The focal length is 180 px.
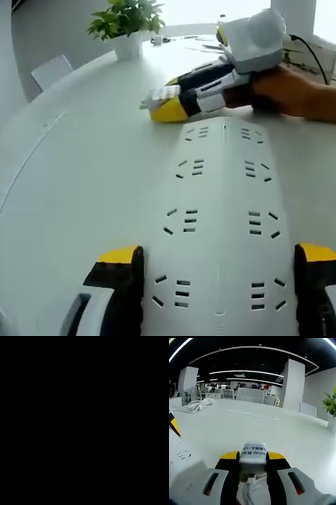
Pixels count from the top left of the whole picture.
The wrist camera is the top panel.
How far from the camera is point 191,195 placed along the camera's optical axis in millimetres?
121

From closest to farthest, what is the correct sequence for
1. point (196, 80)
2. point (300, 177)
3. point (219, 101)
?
point (300, 177) < point (219, 101) < point (196, 80)

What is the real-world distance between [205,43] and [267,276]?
3.517 ft

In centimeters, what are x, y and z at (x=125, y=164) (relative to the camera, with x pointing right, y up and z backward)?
(-4.9, 0.4, -20.2)

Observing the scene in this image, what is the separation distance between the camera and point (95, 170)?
20.7cm

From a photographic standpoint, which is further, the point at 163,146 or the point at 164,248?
the point at 163,146

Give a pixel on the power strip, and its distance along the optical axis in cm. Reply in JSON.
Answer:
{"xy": [219, 208], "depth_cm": 10.9}

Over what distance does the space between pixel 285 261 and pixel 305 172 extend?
0.370 ft

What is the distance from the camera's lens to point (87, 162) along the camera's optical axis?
22.1cm

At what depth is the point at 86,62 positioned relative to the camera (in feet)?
6.60

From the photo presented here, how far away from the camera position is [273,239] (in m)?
0.09

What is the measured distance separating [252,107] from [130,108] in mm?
206

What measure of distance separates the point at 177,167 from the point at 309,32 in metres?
2.49

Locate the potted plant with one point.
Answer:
(125, 23)

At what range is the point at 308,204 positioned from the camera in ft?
0.39

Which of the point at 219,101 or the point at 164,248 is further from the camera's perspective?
the point at 219,101

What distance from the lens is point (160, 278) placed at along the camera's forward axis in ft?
0.29

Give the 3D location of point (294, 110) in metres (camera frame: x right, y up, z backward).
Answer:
(0.172, 0.083, -0.196)

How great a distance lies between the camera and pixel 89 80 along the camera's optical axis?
588 mm
